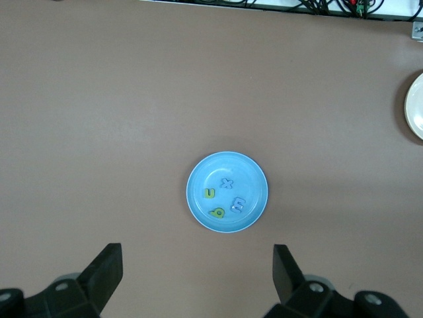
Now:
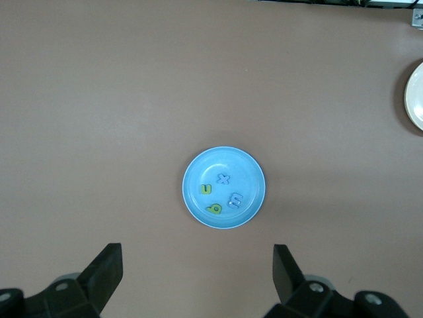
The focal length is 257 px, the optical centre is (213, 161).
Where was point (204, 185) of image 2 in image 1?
[208, 189]
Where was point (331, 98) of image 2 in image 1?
[333, 106]
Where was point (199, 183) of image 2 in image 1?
[202, 187]
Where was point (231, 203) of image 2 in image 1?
[234, 208]
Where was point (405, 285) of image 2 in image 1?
[405, 292]
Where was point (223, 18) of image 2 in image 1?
[229, 27]
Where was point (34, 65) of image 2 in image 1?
[44, 68]
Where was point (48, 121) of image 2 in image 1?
[56, 123]
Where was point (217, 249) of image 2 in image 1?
[219, 253]
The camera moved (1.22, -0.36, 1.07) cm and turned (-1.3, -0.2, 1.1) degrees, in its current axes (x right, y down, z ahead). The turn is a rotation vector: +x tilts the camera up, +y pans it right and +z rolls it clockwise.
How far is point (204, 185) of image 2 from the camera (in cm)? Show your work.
Match in image 1: (208, 189)
Lens distortion: small
With the camera's turn undone = (208, 189) rotated by (1.3, 0.2, -1.1) degrees = (209, 183)
Disparity in x = 209 - 204 = 5 px, too small to triangulate
Depth ≈ 63.4 cm
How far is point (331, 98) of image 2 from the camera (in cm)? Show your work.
Match in image 1: (333, 106)
Lens distortion: small
With the camera's turn undone = (333, 106) rotated by (1.3, 0.2, -1.1) degrees = (334, 97)
Disparity in x = 334 - 331 = 3 px, too small to triangulate
Depth ≈ 63.6 cm
